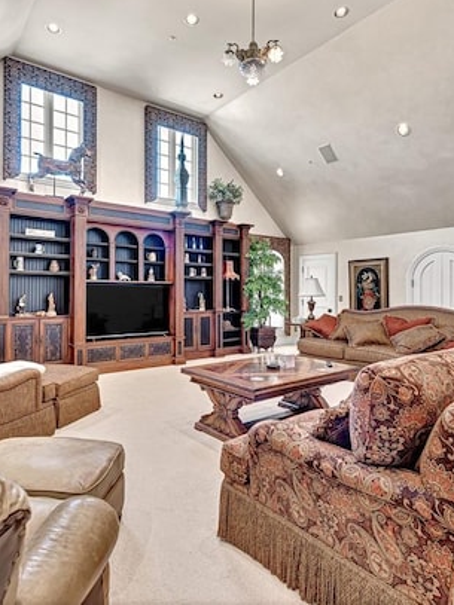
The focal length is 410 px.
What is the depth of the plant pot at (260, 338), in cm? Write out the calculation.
Edges: (248, 337), (277, 337)
True size ≈ 31.2 cm
Size in the image = 277 − 248 = 29 px
Distance from the camera = focal length × true size / size in the image = 410 × 31.2 / 29 = 441.1 cm
